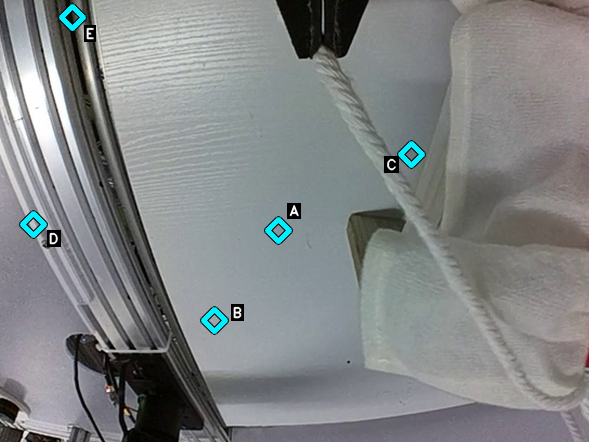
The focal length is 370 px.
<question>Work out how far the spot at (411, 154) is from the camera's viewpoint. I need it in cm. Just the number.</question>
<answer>28.4</answer>
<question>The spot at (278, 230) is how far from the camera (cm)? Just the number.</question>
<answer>32.2</answer>
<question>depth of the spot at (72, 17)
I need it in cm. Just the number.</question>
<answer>21.3</answer>
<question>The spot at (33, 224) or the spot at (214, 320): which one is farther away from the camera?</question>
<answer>spot at (214, 320)</answer>
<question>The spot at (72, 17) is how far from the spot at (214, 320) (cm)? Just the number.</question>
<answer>32.3</answer>
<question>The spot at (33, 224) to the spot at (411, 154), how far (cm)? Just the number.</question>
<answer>35.2</answer>
